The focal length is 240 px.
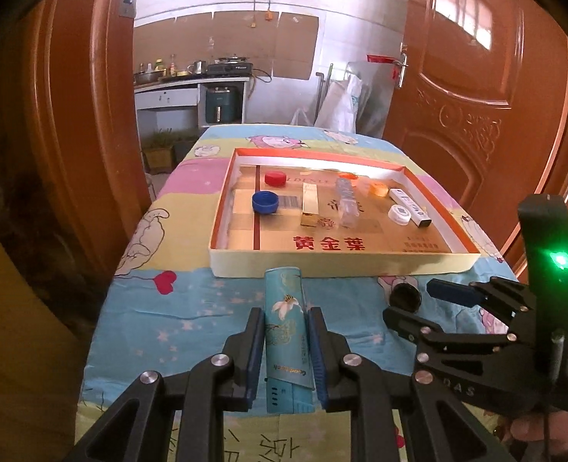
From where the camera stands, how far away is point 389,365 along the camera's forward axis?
143mm

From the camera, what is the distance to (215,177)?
0.333m

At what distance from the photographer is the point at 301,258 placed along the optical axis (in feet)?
0.611

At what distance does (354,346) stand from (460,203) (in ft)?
2.383

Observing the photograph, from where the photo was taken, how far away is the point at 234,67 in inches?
50.57

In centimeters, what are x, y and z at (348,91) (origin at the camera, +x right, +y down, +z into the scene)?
(39.3, -87.8, 125.4)

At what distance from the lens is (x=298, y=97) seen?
1.859 meters

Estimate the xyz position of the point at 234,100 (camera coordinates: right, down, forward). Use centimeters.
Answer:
(-36.2, -96.6, 152.7)

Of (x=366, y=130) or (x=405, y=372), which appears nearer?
(x=405, y=372)

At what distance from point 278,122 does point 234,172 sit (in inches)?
73.36

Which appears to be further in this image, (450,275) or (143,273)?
(450,275)

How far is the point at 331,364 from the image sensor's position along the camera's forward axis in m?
0.072

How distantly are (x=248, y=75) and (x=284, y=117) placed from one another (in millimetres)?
643

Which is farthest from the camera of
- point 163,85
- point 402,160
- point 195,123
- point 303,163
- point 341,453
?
point 195,123

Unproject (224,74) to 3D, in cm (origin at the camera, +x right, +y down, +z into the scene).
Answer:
(-40.1, -106.5, 130.9)

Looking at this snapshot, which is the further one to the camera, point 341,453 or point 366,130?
point 366,130

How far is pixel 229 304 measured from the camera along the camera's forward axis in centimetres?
17.5

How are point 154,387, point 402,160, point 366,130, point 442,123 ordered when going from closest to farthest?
1. point 154,387
2. point 402,160
3. point 442,123
4. point 366,130

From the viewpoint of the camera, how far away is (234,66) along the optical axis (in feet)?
4.212

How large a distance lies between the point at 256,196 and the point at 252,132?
0.348 m

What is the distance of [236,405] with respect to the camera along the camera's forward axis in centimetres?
6.1

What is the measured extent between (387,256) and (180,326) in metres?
0.180

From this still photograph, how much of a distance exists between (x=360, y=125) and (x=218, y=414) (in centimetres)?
187.0
